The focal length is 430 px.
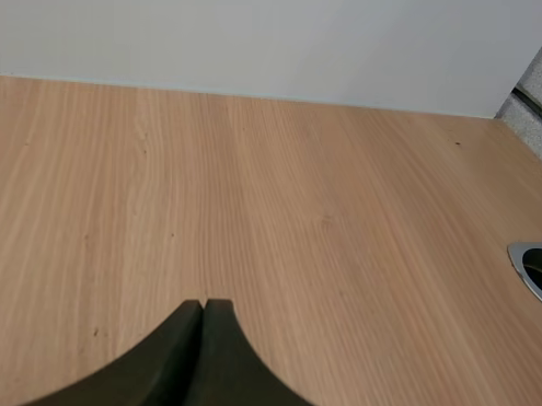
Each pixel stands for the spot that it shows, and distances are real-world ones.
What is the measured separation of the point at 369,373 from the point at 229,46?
0.949 ft

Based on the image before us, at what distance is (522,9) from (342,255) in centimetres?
31.2

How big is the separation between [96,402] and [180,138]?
0.305 meters

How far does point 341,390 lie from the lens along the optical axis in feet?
0.753

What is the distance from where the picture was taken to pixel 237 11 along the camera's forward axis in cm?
35.7

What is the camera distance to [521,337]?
0.933 ft

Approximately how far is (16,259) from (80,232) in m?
0.038

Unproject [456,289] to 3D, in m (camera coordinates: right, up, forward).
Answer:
(0.130, -0.061, 0.302)

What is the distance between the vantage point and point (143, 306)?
0.235 m

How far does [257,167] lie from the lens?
0.343 m

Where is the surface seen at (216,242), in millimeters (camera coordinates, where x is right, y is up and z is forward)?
(-36, -26, 280)

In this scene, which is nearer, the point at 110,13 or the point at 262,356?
the point at 262,356

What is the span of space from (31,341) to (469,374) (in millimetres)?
245

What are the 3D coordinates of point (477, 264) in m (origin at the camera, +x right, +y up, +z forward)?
(0.156, -0.046, 0.324)

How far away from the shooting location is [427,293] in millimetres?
292

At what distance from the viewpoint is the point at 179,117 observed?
1.204 ft

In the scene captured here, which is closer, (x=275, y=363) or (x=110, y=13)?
(x=275, y=363)

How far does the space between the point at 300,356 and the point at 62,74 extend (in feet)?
1.015

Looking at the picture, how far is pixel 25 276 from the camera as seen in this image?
231 mm

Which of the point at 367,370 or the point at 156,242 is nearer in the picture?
the point at 367,370

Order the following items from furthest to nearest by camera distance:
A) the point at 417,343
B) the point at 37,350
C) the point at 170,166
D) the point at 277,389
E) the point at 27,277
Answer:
the point at 170,166, the point at 417,343, the point at 27,277, the point at 37,350, the point at 277,389

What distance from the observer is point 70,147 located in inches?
12.22

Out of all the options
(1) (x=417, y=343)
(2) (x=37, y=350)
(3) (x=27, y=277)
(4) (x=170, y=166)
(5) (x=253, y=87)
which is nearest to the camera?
(2) (x=37, y=350)
